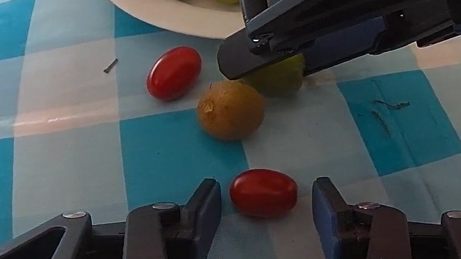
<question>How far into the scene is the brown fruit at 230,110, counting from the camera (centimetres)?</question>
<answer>17.8</answer>
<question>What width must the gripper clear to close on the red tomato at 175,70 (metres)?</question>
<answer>0.022</answer>
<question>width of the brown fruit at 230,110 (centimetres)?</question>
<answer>3.0</answer>
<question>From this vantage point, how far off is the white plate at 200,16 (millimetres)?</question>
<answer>225</answer>
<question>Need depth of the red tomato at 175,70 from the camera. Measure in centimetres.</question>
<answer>19.4</answer>
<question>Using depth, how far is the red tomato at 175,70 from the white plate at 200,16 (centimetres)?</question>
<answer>4.5</answer>
